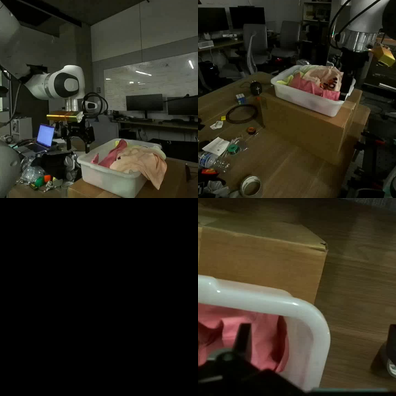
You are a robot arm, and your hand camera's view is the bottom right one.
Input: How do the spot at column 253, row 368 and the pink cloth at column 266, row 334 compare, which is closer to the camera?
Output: the spot at column 253, row 368
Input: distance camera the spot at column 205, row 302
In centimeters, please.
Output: 18.0 cm
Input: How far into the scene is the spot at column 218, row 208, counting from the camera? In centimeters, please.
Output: 48.5 cm
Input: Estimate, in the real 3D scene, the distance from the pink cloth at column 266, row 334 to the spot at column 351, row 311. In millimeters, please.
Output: 369 mm
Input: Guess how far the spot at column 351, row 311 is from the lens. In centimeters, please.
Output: 59.7 cm
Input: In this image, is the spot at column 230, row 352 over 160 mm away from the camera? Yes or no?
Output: no
